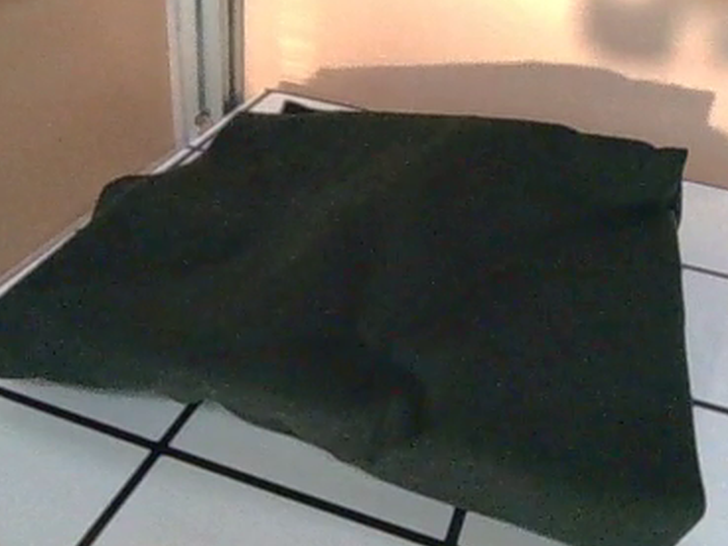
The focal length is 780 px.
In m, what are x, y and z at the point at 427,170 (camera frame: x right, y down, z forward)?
(0.028, -0.045, 0.340)

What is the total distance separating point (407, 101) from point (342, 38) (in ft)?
0.193

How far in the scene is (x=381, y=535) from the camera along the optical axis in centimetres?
23.9

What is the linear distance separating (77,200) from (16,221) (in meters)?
0.047

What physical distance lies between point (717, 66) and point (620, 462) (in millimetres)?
306

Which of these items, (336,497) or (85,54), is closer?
(336,497)

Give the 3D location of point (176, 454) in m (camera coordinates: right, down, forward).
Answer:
(-0.062, 0.060, 0.258)

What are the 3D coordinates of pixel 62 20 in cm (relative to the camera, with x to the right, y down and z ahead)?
(-15.7, -13.1, 40.2)

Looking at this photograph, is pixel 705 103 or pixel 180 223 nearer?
pixel 180 223

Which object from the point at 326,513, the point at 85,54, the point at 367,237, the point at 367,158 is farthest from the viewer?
the point at 85,54

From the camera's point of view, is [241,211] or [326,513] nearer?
[326,513]

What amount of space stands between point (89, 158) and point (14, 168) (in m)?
0.058

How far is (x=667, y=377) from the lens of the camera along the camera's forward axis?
0.820 feet

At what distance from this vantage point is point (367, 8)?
1.608 feet

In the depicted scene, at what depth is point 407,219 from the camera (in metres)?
0.311

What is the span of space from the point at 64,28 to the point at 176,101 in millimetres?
120

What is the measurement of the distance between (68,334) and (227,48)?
1.057 feet

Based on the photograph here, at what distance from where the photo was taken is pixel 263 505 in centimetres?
24.5

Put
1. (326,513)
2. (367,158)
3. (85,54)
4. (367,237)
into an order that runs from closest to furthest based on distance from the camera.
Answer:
(326,513)
(367,237)
(367,158)
(85,54)

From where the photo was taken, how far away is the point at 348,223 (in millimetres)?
304

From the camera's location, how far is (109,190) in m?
0.331

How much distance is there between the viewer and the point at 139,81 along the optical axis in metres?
0.477

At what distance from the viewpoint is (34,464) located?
250 mm
